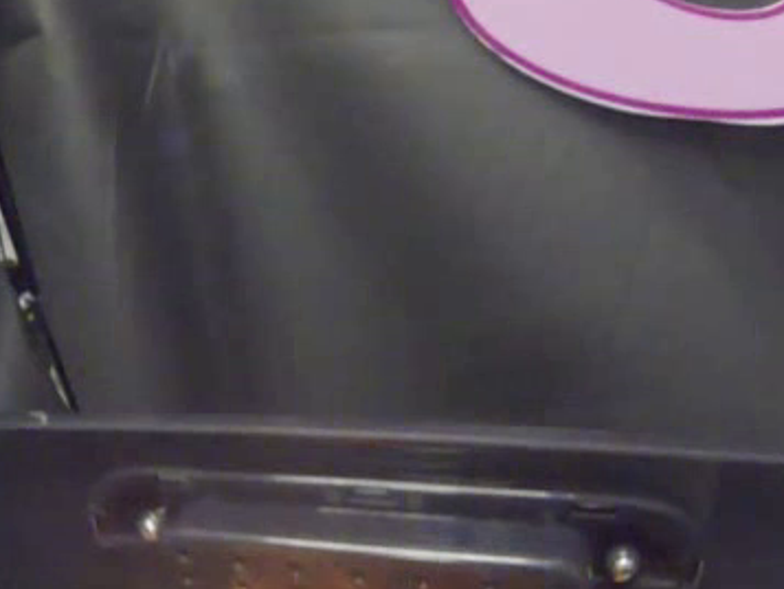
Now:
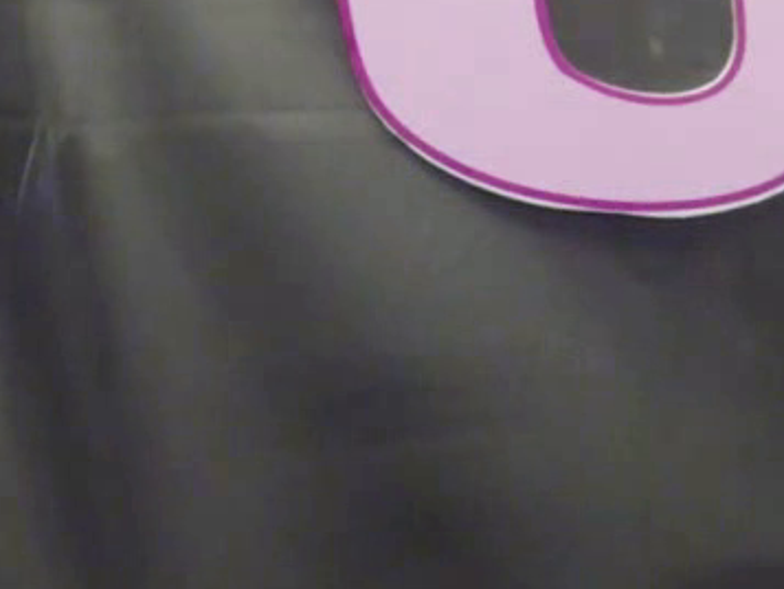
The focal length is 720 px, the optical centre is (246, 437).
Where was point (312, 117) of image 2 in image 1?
[413, 35]
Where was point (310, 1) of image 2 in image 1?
out of view
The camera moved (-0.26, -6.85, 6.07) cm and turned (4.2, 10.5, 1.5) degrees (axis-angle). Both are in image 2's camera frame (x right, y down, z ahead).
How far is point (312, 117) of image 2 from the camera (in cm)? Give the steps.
Same point in image 1: (413, 35)
Lens distortion: too large to triangulate
Depth ≈ 29.1 cm
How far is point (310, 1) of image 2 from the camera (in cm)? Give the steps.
Same point in image 1: out of view, so can't triangulate
Depth ≈ 26.2 cm
